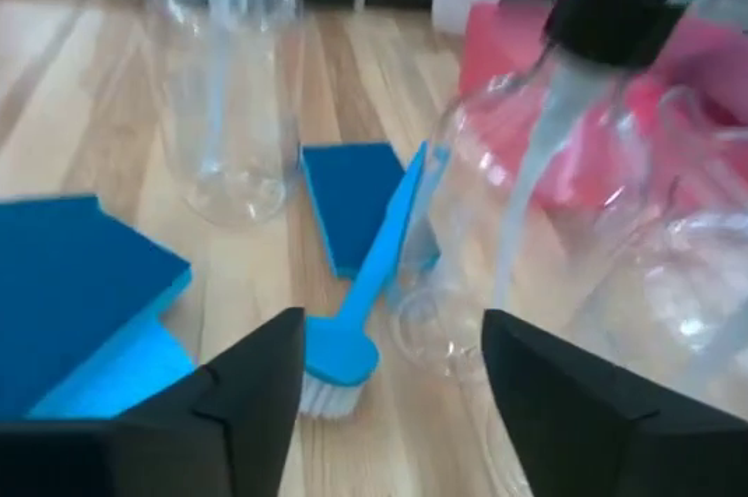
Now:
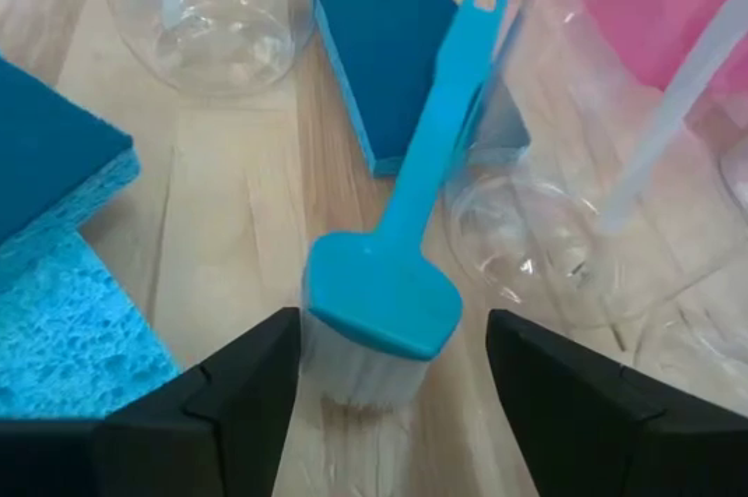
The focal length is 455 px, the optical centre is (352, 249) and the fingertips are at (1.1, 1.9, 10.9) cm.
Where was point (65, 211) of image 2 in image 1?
[153, 307]
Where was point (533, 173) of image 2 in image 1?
[445, 282]
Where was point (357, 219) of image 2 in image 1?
[325, 309]
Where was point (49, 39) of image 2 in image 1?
[128, 191]
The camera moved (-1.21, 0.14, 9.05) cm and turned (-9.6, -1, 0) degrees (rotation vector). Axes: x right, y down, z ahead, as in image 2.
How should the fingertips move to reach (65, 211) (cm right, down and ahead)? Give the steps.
Same point in image 1: (153, 307)
Lens distortion: small
Corrected for the turn = (153, 307) rotated by (9.6, 1, 0) degrees = (164, 230)
Parallax in x = 164 - 65 = 99 px
Pixels from centre = 164 - 352 = -188 px
Depth = (focal length · move right - pixels from centre · move ahead) / parallax = (455 · (-1.21) - (-188) · 9.05) / 99 = (-550.55 - (-1701.4)) / 99 = 1150.85 / 99 = 11.6 cm
Right of the camera = (x - centre x) · depth / focal length = (65 - 352) · 11.6 / 455 = -7.3 cm
Down from the camera = (y - centre y) · depth / focal length = (211 - 249) · 11.6 / 455 = -1.0 cm
Offset = (right, down, depth) - fingertips = (-7.3, -1.0, 11.6) - (1.1, 1.9, 10.9) = (-8.4, -2.9, 0.7) cm
If I closed now, would that point be between the fingertips? no
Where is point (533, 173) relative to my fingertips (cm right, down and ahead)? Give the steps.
Same point in image 1: (445, 282)
Lens distortion: small
Corrected for the turn = (445, 282) rotated by (9.6, 1, 0) degrees = (454, 206)
Parallax in x = 454 - 533 = -79 px
Pixels from centre = 454 - 352 = 102 px
Depth = (focal length · move right - pixels from centre · move ahead) / parallax = (455 · (-1.21) - 102 · 9.05) / (-79) = (-550.55 - 923.1) / (-79) = -1473.65 / (-79) = 18.7 cm
Right of the camera = (x - centre x) · depth / focal length = (533 - 352) · 18.7 / 455 = 7.4 cm
Down from the camera = (y - centre y) · depth / focal length = (173 - 249) · 18.7 / 455 = -3.1 cm
Offset = (right, down, depth) - fingertips = (7.4, -3.1, 18.7) - (1.1, 1.9, 10.9) = (6.3, -5.0, 7.8) cm
If I closed now, would that point be between the fingertips? no
